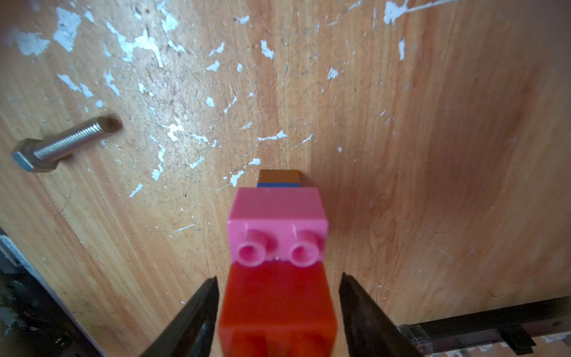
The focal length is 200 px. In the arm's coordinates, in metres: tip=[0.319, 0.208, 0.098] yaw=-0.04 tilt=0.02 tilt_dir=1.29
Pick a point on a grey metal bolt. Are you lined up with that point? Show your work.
Grey metal bolt: pixel (46, 151)
Going straight down, the gripper lands at: (280, 191)
Offset right in the image ≈ -0.170 m
Offset up in the image ≈ 0.038 m
Image right, in the arm's axes = (cos(yaw), sin(yaw)) = (cos(-0.04), sin(-0.04)) = (0.999, -0.040)
Image up, in the arm's axes = (-sin(yaw), cos(yaw)) = (0.040, 0.999)
Move = offset right × image right + offset up × image up = -0.170 × (0.999, -0.040) + 0.038 × (0.040, 0.999) = (-0.168, 0.045) m
Goal = tip + move = (0.319, 0.208) + (-0.168, 0.045) = (0.151, 0.253) m
Distance to move = √((-0.168)² + 0.045²) = 0.174 m
Lined up (within 0.02 m)? 0.174 ≥ 0.02, so no
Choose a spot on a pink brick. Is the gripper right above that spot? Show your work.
Pink brick: pixel (278, 223)
Going straight down, the gripper lands at: (280, 191)
Offset right in the image ≈ -0.001 m
Offset up in the image ≈ 0.045 m, ignoring height (the point only appears below the landing spot because of the viewpoint)
Image right, in the arm's axes = (cos(yaw), sin(yaw)) = (cos(-0.04), sin(-0.04)) = (0.999, -0.040)
Image up, in the arm's axes = (-sin(yaw), cos(yaw)) = (0.040, 0.999)
Move = offset right × image right + offset up × image up = -0.001 × (0.999, -0.040) + 0.045 × (0.040, 0.999) = (0.001, 0.045) m
Goal = tip + move = (0.319, 0.208) + (0.001, 0.045) = (0.320, 0.253) m
Distance to move = √(0.001² + 0.045²) = 0.045 m
Lined up (within 0.02 m)? 0.045 ≥ 0.02, so no
